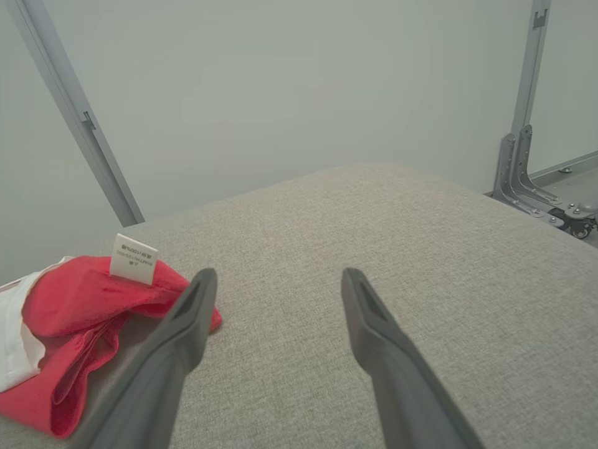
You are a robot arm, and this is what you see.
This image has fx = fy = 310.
1. Is the spot at (47, 424) farther from the camera than the spot at (412, 221), or is it the other way around?
the spot at (412, 221)
2. Is the spot at (594, 87) farther from the camera than the spot at (0, 128), or is it the other way around?
the spot at (594, 87)
3. Is the spot at (580, 415) farther from the camera than the spot at (448, 190), or is it the other way around?
the spot at (448, 190)
4. Estimate how far from the lens the spot at (471, 402) is.
6.1 inches
